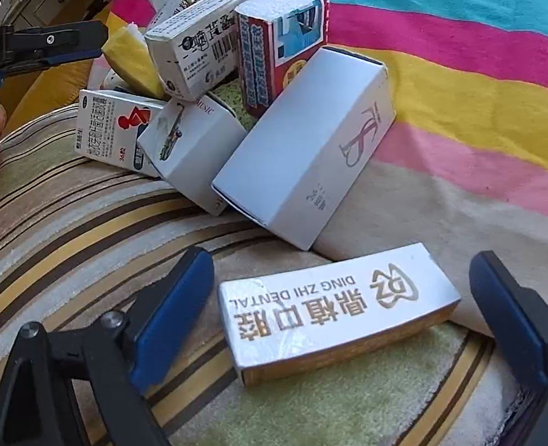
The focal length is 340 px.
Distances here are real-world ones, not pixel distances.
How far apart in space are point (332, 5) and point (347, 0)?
13 millimetres

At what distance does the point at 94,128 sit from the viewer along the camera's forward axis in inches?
7.21

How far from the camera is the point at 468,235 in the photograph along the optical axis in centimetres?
12.4

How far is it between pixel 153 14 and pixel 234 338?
42.6 cm

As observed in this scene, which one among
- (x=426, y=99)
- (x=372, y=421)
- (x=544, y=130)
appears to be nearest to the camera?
(x=372, y=421)

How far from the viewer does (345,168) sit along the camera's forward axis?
0.144 metres

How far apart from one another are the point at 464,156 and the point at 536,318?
9.2 cm

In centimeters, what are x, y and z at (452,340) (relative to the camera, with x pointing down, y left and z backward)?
(5.0, -6.7, -11.5)

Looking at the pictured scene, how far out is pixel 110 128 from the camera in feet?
0.598

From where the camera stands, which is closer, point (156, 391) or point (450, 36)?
point (156, 391)

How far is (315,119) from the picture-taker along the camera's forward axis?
0.420 feet

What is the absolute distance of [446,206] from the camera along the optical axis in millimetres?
132

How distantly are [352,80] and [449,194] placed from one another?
6.6cm

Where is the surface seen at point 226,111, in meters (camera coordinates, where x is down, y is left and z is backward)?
(-0.045, 0.021, -0.134)

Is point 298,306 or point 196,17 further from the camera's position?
point 196,17

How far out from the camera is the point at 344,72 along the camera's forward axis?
0.426 ft

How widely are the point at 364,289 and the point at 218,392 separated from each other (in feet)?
0.191

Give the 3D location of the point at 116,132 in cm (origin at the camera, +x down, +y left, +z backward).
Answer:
(-4.9, 9.7, -18.3)

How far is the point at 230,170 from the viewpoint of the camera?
0.138 metres

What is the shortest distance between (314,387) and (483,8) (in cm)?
22.7

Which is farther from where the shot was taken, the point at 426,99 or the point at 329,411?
the point at 426,99

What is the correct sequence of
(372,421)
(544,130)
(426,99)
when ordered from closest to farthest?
1. (372,421)
2. (544,130)
3. (426,99)

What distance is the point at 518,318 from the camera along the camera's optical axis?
0.228ft
